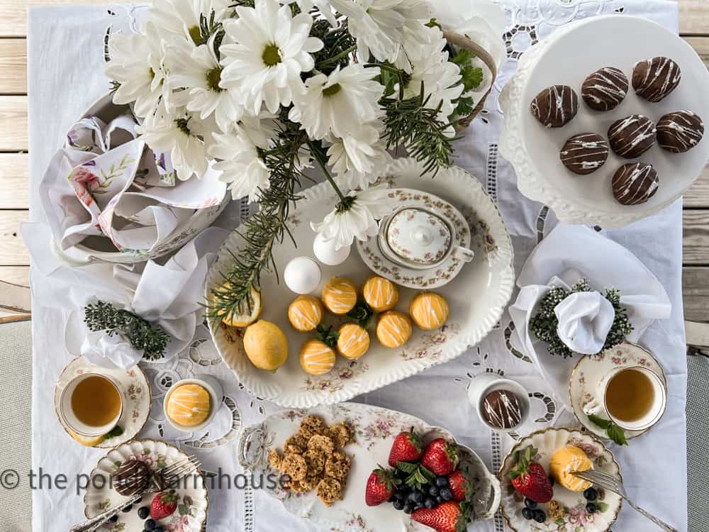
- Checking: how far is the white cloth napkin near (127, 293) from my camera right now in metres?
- 0.971 m.
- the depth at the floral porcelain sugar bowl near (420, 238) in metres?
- 0.890 m.
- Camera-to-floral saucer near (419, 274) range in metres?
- 0.958 m.
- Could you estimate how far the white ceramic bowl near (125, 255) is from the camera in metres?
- 0.879 m.
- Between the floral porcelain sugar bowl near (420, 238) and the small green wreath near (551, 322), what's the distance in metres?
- 0.208 m.
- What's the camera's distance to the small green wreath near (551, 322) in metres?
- 0.937 m.
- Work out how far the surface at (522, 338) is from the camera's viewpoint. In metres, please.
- 0.977 m.
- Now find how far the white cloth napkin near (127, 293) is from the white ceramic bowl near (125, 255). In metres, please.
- 0.108 m.
